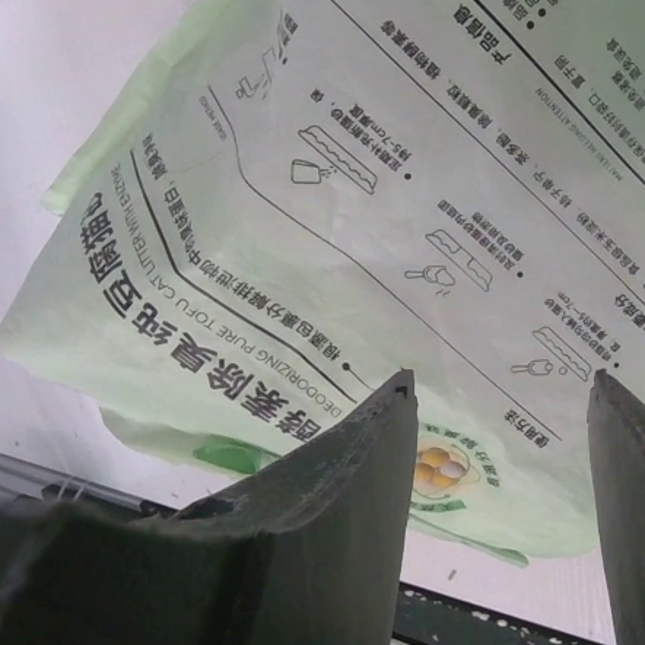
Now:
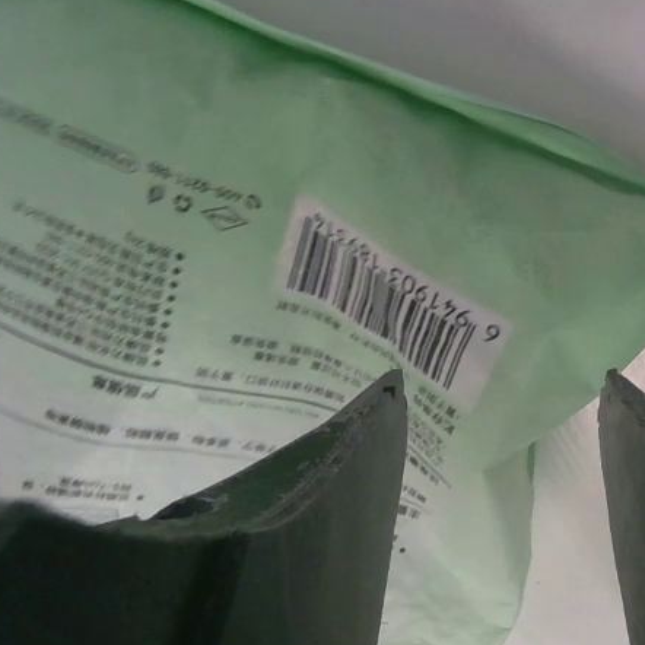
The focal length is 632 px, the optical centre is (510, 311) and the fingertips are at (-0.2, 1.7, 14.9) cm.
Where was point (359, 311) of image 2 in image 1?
out of view
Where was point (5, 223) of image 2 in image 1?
out of view
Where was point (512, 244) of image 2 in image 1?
out of view
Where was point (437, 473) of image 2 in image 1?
out of view
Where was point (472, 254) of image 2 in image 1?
out of view
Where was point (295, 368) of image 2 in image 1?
[635, 112]
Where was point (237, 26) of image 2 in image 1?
out of view
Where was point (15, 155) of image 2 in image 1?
out of view
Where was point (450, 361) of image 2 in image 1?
out of view
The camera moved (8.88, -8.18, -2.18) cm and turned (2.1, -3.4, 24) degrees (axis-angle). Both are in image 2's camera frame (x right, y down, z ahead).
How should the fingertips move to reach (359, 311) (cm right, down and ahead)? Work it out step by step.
Same point in image 1: out of view, so can't triangulate
Depth by eye ≈ 18.1 cm
Right of the camera = (x - centre x) × depth / focal length = (359 - 510) × 18.1 / 632 = -4.3 cm
Down from the camera = (y - centre y) × depth / focal length = (311 - 311) × 18.1 / 632 = 0.0 cm
From the fingertips = (right, down, depth) - fingertips = (-4.3, 0.0, 18.1) - (-0.2, 1.7, 14.9) = (-4.1, -1.7, 3.2) cm
Between the fingers? no
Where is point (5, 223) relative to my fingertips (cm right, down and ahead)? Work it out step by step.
Same point in image 1: out of view, so can't triangulate
Depth by eye ≈ 17.4 cm
Right of the camera ≈ -14.1 cm
Down from the camera ≈ -2.4 cm
From the fingertips = (right, down, depth) - fingertips = (-14.1, -2.4, 17.4) - (-0.2, 1.7, 14.9) = (-13.9, -4.1, 2.5) cm
Between the fingers? no
